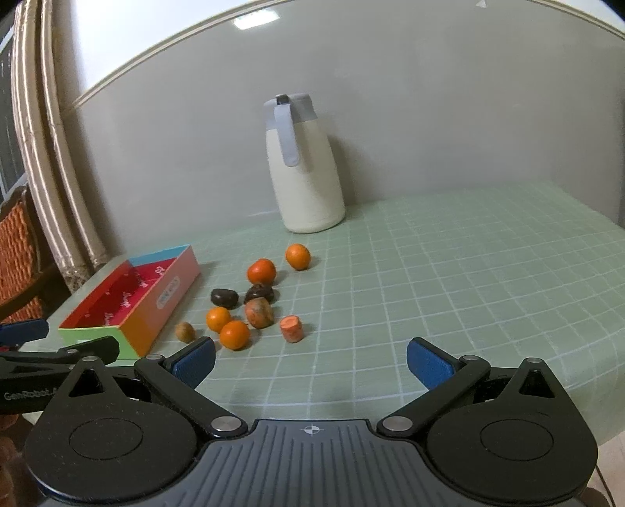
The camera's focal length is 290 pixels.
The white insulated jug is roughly 12.0 centimeters across.
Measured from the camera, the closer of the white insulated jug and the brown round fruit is the brown round fruit.
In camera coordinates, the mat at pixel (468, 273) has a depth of 32.2 centimeters.
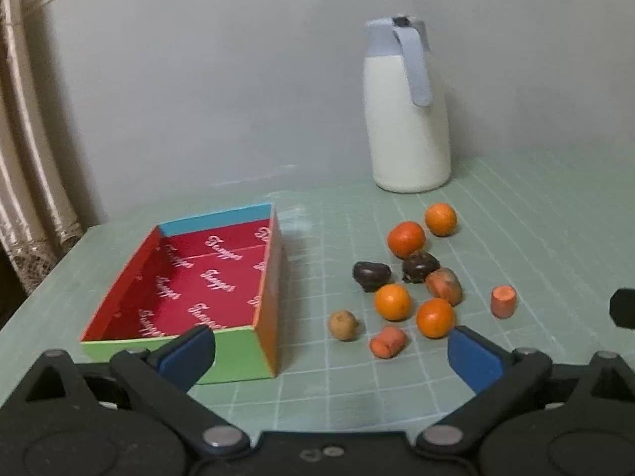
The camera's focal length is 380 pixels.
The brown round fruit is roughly 2.5 centimeters across.
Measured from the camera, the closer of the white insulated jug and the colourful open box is the colourful open box.
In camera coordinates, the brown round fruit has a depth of 29.6 centimeters.
